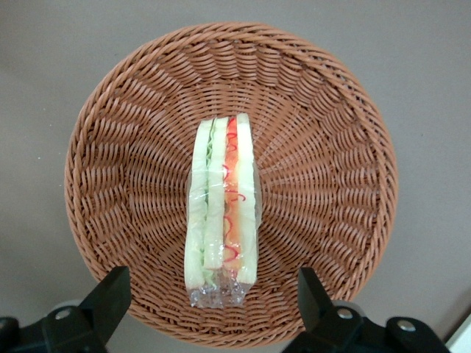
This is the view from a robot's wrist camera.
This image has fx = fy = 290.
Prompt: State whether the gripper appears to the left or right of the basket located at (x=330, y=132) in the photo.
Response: left

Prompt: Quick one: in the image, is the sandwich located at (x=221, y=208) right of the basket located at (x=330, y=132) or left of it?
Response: left

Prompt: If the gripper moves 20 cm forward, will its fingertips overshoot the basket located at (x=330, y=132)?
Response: yes

